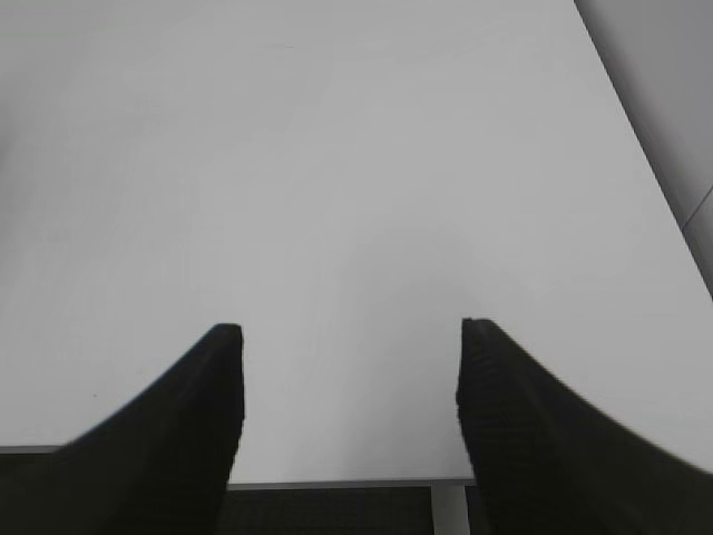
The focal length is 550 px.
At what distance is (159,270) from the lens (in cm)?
42.2

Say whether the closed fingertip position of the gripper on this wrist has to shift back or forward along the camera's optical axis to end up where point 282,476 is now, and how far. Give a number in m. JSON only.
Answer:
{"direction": "forward", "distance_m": 0.215}

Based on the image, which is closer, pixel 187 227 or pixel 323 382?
pixel 323 382

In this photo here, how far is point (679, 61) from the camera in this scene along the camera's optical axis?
516 millimetres

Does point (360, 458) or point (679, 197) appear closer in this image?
point (360, 458)

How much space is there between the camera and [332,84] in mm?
558

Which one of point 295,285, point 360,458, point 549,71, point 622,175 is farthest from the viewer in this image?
point 549,71

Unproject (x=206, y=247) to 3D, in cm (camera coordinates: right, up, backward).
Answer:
(-12.1, -0.1, -43.5)

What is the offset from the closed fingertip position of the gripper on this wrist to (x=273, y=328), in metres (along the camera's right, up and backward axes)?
(-0.061, -0.033, -0.273)

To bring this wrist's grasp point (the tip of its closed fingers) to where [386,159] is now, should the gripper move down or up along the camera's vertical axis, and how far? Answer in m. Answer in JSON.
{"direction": "up", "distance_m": 0.105}

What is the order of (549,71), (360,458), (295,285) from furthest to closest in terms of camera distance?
(549,71)
(295,285)
(360,458)

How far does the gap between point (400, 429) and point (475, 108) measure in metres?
0.326

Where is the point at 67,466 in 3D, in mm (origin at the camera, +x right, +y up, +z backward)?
(-37, -27, -69)

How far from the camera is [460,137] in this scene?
1.687ft

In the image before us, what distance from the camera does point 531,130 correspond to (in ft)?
1.707

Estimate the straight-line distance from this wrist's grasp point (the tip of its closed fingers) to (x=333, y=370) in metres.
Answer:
0.262

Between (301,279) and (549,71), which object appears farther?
(549,71)

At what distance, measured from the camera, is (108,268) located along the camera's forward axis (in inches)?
16.63

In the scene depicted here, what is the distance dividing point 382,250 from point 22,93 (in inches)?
15.52

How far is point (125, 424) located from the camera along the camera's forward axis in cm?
7.9

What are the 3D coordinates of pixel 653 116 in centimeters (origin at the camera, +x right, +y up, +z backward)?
(29.2, 13.0, -54.7)

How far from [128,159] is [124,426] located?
18.02 inches

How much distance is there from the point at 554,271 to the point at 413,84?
0.248 metres

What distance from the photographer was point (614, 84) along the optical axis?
615 millimetres

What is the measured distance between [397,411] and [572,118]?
0.340 m

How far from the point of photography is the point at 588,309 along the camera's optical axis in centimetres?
40.7

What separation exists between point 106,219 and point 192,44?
0.243m
